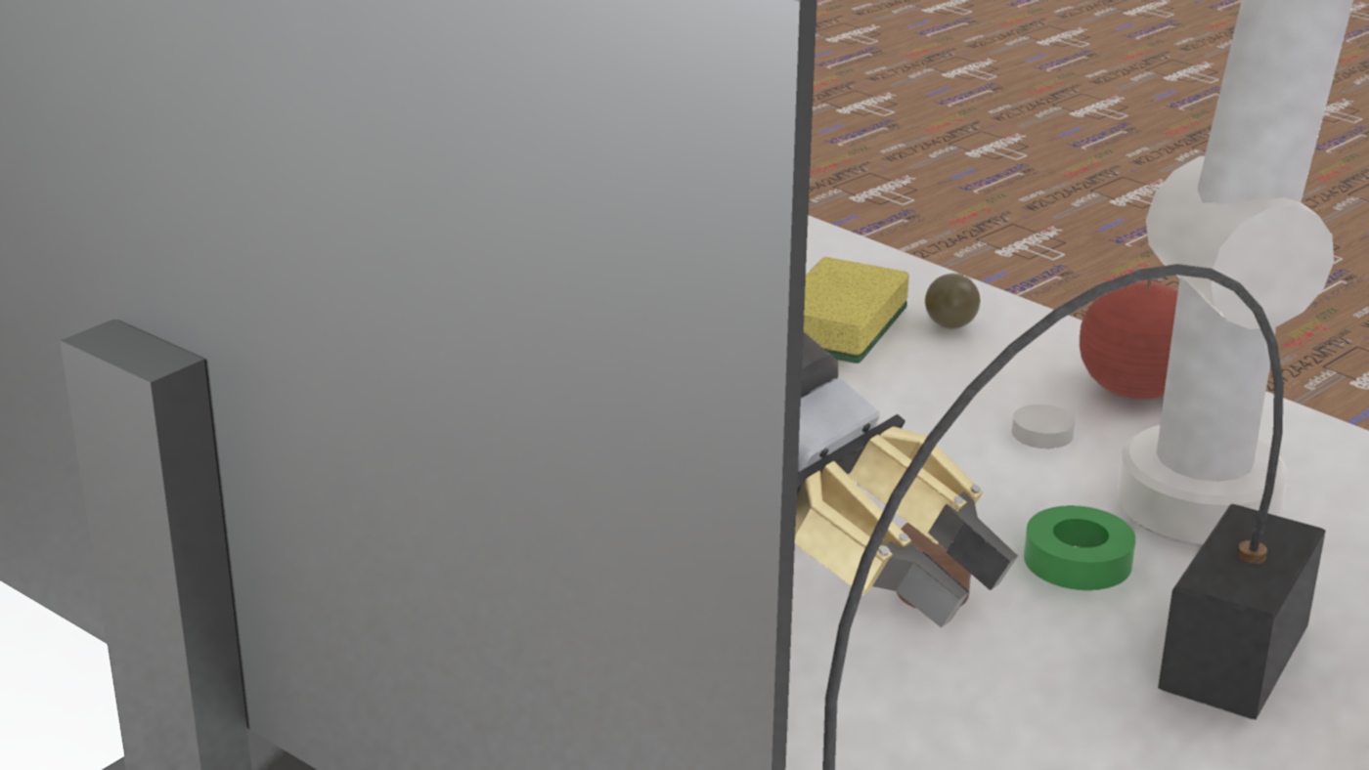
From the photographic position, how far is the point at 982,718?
1010mm

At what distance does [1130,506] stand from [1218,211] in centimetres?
19.5

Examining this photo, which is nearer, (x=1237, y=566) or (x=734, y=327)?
(x=734, y=327)

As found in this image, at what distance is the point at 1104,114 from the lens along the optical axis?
12.015 feet

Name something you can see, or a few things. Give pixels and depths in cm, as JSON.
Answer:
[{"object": "cap", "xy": [1042, 426], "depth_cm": 126.5}]

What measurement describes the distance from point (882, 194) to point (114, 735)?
2440 mm

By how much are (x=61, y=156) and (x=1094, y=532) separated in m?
0.64

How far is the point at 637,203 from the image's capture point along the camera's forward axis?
574mm

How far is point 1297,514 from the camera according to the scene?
119.3 centimetres

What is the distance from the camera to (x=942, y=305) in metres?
1.40

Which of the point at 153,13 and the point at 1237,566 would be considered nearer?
the point at 153,13

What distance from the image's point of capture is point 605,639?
0.66 metres

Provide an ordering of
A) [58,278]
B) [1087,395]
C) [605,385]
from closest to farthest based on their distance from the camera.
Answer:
[605,385] → [58,278] → [1087,395]

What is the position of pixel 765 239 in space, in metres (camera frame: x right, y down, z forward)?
(0.022, -0.040, 0.548)

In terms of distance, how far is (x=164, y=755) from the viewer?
82.6 centimetres

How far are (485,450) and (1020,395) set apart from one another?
72.9cm

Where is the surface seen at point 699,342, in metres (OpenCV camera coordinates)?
(0.004, -0.012, 0.578)

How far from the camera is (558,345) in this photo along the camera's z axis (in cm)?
61.8
